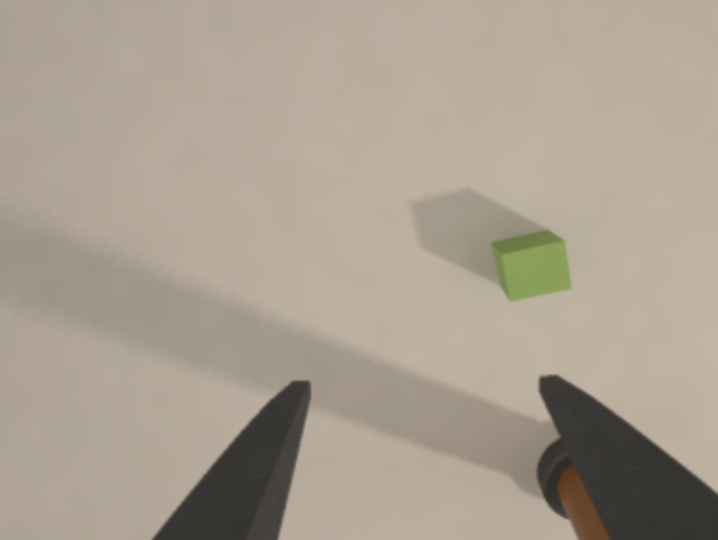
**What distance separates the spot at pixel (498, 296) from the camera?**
0.367 m

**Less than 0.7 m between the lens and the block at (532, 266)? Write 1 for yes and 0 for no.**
1

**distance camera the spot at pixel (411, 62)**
0.318 m

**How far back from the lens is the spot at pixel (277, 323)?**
0.394 m

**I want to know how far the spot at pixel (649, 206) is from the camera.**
0.332 m

